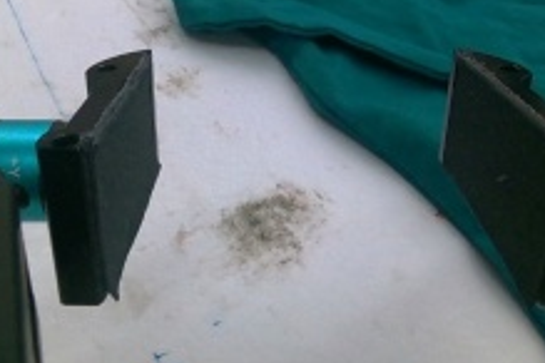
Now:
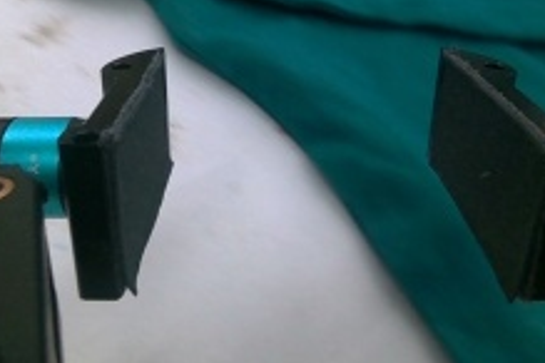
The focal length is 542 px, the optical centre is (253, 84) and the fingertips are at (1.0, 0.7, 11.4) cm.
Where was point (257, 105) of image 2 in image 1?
[415, 188]
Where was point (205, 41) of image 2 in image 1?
[354, 110]
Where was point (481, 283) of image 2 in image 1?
out of view
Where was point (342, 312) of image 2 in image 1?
out of view
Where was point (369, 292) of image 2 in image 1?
out of view
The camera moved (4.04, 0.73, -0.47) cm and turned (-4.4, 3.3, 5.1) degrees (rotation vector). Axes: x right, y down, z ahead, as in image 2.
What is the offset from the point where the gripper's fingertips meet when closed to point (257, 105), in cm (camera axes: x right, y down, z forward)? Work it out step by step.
Same point in image 1: (415, 188)
Lens distortion: small
Corrected for the turn = (415, 188) rotated by (4.4, -3.3, -5.1) degrees = (387, 131)
Disparity in x = 387 - 257 = 130 px
Pixels from centre = 387 - 253 = 134 px
Depth = (focal length · move right - pixels from centre · move ahead) / disparity = (542 · 4.04 - 134 · (-0.47)) / 130 = (2189.68 - (-62.98)) / 130 = 2252.66 / 130 = 17.3 cm
Right of the camera = (x - centre x) · depth / focal length = (257 - 253) · 17.3 / 542 = 0.1 cm
Down from the camera = (y - centre y) · depth / focal length = (105 - 84) · 17.3 / 542 = 0.7 cm
Offset = (right, down, depth) - fingertips = (0.1, 0.7, 17.3) - (1.0, 0.7, 11.4) = (-0.9, 0.0, 5.9) cm
Is that point where the fingertips would close? no
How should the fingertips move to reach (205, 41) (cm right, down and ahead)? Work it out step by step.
Same point in image 1: (354, 110)
Lens distortion: small
Corrected for the turn = (354, 110) rotated by (4.4, -3.3, -5.1) degrees = (322, 61)
Disparity in x = 322 - 205 = 117 px
Pixels from centre = 322 - 253 = 69 px
Depth = (focal length · move right - pixels from centre · move ahead) / disparity = (542 · 4.04 - 69 · (-0.47)) / 117 = (2189.68 - (-32.43)) / 117 = 2222.11 / 117 = 19.0 cm
Right of the camera = (x - centre x) · depth / focal length = (205 - 253) · 19.0 / 542 = -1.7 cm
Down from the camera = (y - centre y) · depth / focal length = (41 - 84) · 19.0 / 542 = -1.5 cm
Offset = (right, down, depth) - fingertips = (-1.7, -1.5, 19.0) - (1.0, 0.7, 11.4) = (-2.7, -2.2, 7.6) cm
Is that point where the fingertips would close? no
